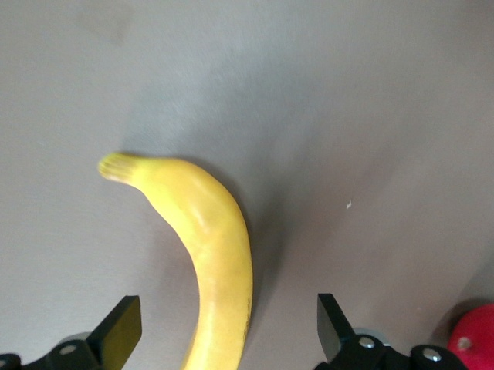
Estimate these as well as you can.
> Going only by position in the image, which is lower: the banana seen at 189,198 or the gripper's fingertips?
In the image, the gripper's fingertips appear lower than the banana seen at 189,198.
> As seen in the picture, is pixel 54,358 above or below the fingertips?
Pixel 54,358 appears below the fingertips in the picture.
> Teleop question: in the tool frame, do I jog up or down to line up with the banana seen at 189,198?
You'd move up.
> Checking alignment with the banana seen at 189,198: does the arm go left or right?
Left, as far as I can tell.
